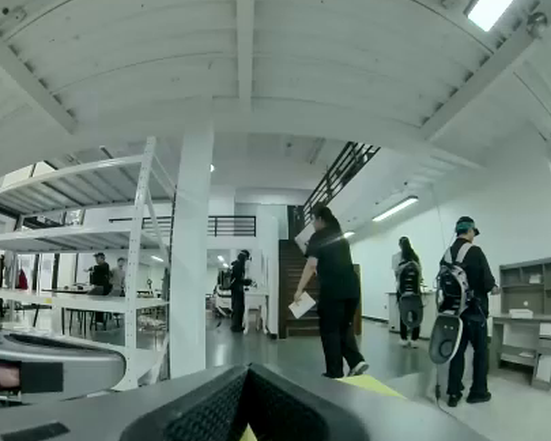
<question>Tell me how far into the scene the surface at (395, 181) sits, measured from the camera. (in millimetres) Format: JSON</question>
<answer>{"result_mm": 3246}</answer>
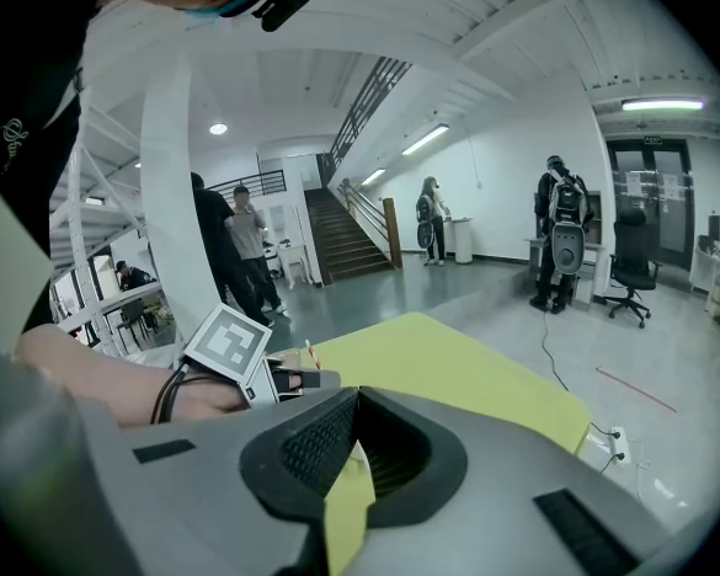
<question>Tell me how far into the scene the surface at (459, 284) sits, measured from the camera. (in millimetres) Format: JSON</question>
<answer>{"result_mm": 2084}</answer>
